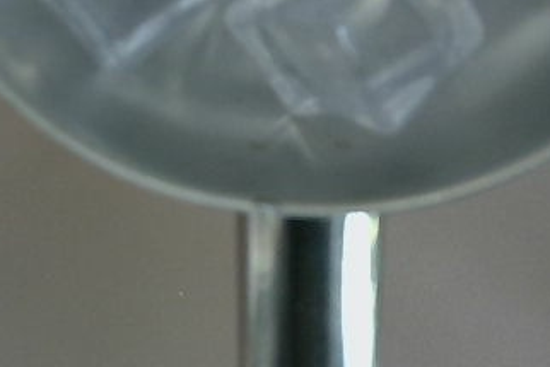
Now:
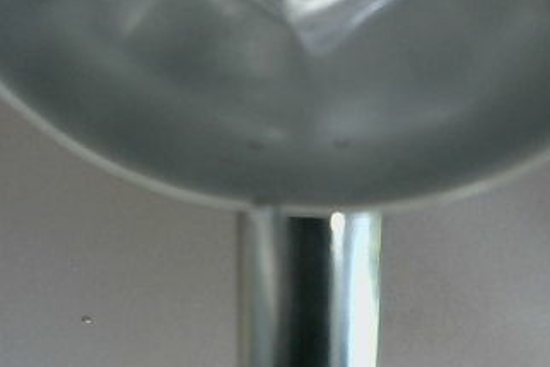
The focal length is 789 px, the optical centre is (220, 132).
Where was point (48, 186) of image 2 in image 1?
[27, 314]
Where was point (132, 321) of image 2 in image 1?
out of view
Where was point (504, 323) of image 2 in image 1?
out of view
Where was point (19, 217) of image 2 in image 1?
[0, 353]
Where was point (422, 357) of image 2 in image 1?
out of view
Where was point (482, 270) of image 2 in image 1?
out of view
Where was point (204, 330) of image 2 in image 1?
out of view
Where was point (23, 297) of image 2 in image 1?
out of view
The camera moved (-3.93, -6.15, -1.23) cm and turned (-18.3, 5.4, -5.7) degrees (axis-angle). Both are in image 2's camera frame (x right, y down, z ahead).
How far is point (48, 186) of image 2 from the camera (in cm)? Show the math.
Match in image 1: (27, 314)
Lens distortion: small
With the camera's turn undone = (27, 314) rotated by (18.3, -5.4, 5.7) degrees = (-55, 36)
Shift in y = 36 − 186 = -150 px
Pixels from centre = 36 − 132 = -96 px
Depth = (focal length × move down − pixels from centre × move ahead) / shift = (789 × (-6.15) − (-96) × (-1.23)) / (-150) = (-4852.35 − 118.08) / (-150) = -4970.43 / (-150) = 33.1 cm
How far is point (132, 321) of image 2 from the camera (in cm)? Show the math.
Match in image 1: out of view, so can't triangulate
Depth ≈ 38.4 cm
